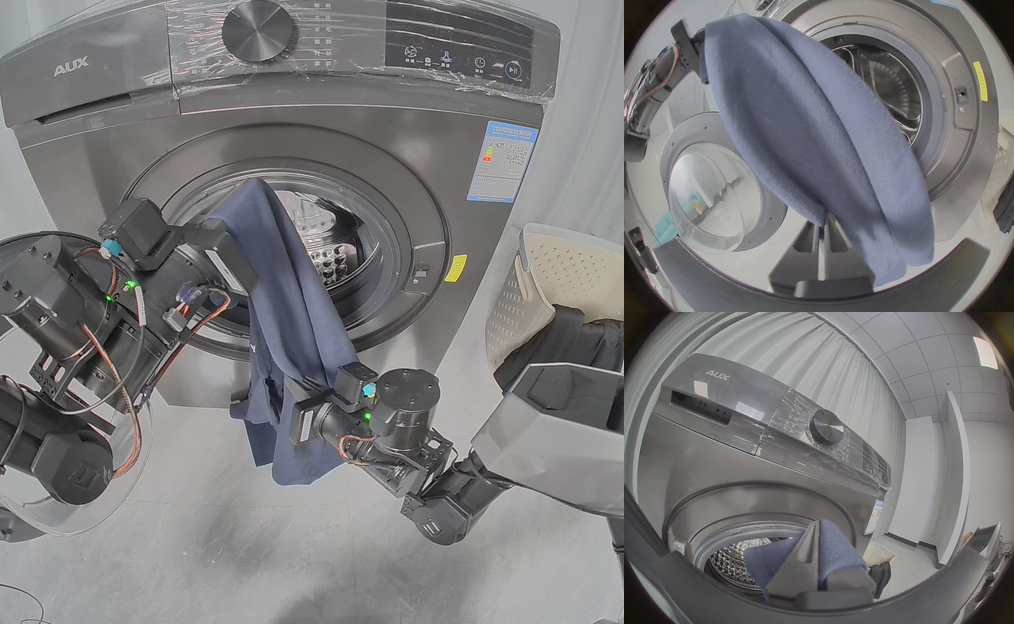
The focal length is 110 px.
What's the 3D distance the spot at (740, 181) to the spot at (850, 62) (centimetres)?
54.9 cm
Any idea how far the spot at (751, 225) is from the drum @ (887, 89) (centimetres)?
65.4 cm
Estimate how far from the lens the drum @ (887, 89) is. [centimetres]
31.3 cm
